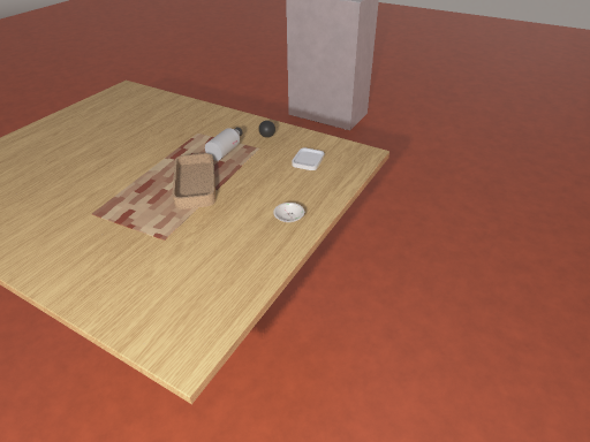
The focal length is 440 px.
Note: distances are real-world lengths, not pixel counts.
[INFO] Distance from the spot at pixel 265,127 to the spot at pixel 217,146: 19.6 cm
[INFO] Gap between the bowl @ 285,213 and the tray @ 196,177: 17.4 cm
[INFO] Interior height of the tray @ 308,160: 0.9 cm
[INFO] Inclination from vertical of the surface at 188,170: 89°
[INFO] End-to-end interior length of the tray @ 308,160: 8.8 cm
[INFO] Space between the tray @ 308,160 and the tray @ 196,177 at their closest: 23.6 cm
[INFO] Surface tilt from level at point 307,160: 4°
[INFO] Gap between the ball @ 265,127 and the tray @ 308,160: 12.4 cm
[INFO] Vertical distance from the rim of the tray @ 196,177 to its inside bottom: 3.0 cm
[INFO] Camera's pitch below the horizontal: 40°
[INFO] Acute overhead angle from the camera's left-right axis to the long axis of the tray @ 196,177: 81°
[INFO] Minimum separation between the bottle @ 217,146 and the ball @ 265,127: 5.6 cm
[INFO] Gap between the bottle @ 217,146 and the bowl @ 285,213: 30.0 cm
